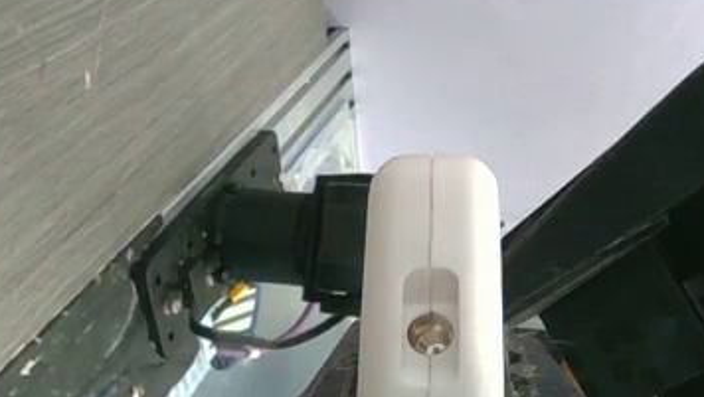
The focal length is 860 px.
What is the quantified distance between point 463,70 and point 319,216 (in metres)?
0.312

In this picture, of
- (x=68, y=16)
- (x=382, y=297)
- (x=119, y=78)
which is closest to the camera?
(x=382, y=297)

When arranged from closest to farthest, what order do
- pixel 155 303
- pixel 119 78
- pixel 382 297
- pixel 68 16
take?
pixel 382 297
pixel 68 16
pixel 119 78
pixel 155 303

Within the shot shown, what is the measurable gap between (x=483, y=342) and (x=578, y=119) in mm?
732

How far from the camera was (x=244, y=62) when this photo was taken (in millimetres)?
621

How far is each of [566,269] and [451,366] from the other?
106 millimetres

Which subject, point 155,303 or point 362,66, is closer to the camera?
point 155,303

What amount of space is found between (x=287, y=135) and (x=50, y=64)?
30.1 centimetres

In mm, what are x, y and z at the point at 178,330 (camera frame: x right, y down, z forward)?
(-104, 82, 543)

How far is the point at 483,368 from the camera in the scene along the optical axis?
0.301 feet

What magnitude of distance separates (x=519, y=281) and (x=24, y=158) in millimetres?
284

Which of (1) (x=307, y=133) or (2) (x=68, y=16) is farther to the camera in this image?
(1) (x=307, y=133)

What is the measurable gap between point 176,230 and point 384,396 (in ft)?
1.479

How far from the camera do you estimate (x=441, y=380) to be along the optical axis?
0.091 meters

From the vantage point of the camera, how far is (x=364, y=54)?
82.5cm

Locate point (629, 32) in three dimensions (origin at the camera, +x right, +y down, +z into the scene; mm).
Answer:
(248, -148, 738)

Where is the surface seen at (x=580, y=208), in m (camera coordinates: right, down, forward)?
(0.053, 0.002, 0.191)

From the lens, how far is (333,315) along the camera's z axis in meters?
0.557

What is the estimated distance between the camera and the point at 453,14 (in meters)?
0.778

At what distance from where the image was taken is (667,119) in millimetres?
183

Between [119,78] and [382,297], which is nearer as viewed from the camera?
[382,297]

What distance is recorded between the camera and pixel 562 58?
76.8 cm

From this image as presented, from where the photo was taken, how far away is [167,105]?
20.69 inches
